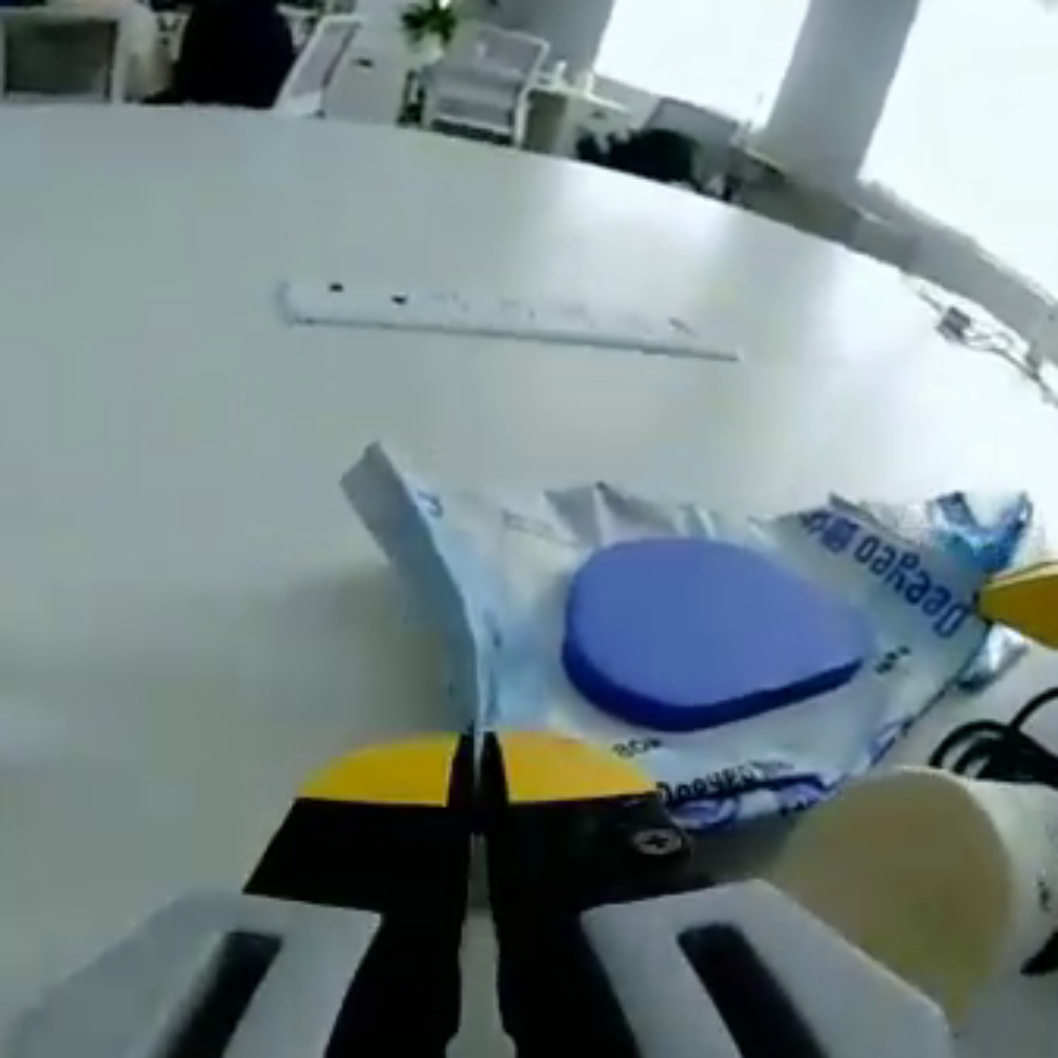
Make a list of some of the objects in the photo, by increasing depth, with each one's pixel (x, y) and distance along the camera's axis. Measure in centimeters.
1. white power strip: [324, 302], 32.7 cm
2. white office chair: [481, 86], 279.2 cm

